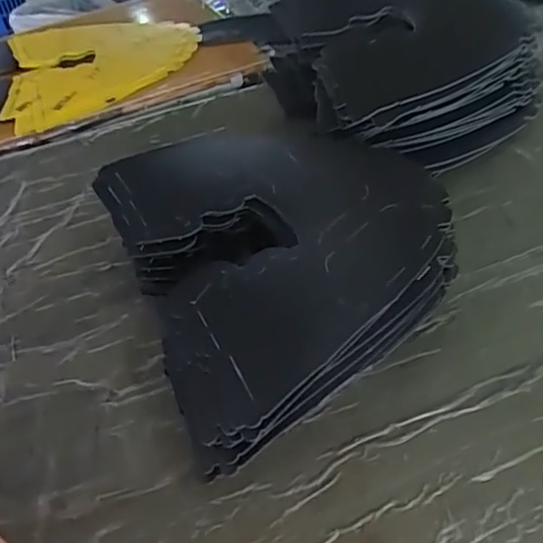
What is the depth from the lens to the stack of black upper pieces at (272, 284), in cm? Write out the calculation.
Edge pixels: (120, 158), (237, 469)
Actual size across the line of sight: about 24.6 cm
Apparent size = sqrt((237 - 120)^2 + (469 - 158)^2) = 332 px
Focal length: about 580 px
Depth = focal length * actual size / apparent size = 580 * 24.6 / 332 = 43.0 cm
